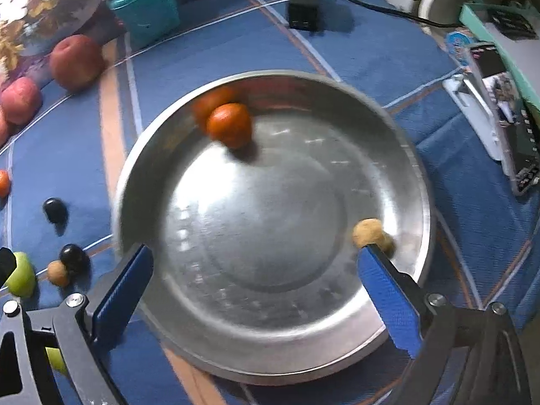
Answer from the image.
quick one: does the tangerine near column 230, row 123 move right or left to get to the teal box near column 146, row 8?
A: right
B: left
B
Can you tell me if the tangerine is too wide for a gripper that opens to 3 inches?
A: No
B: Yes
A
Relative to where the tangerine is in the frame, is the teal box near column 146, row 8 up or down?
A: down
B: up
B
